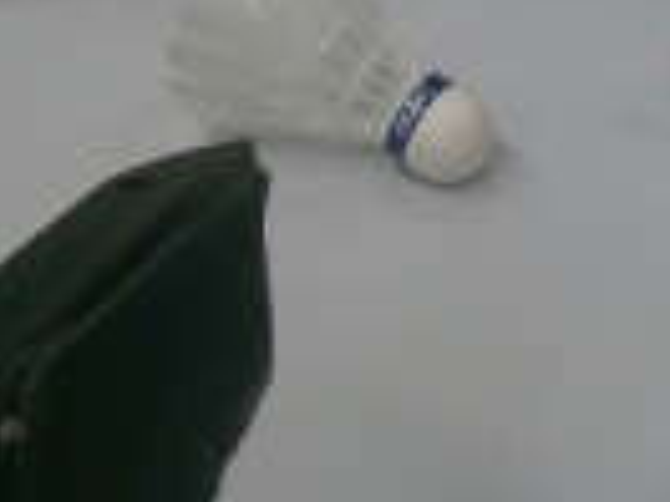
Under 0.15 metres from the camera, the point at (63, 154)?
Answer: no
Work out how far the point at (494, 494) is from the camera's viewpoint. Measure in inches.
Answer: 9.1 inches
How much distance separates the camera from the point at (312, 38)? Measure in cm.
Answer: 28.4 centimetres
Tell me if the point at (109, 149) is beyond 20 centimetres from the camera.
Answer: yes
